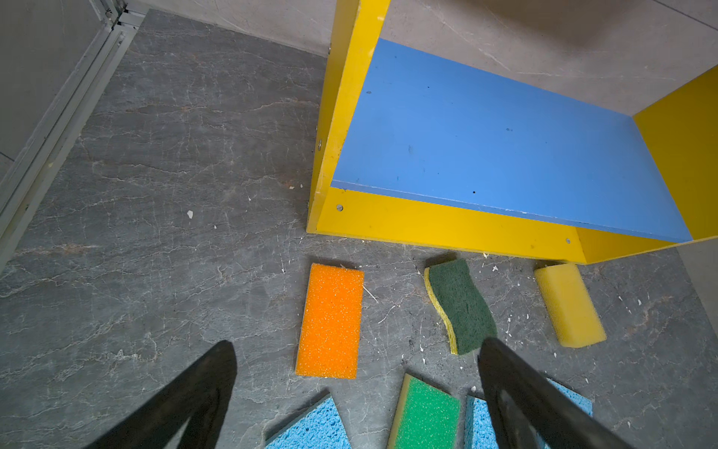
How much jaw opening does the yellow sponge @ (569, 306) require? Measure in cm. It measures about 6.9 cm.
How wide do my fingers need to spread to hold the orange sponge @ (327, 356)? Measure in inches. Approximately 2.7 in.
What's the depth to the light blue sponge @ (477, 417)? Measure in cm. About 30.4 cm from the camera.
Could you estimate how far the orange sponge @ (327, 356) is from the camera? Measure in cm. That's 28.3 cm.
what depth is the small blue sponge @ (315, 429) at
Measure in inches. Approximately 10.3 in.
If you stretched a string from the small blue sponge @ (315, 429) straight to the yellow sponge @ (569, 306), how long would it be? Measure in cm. About 39.8 cm, straight-line.
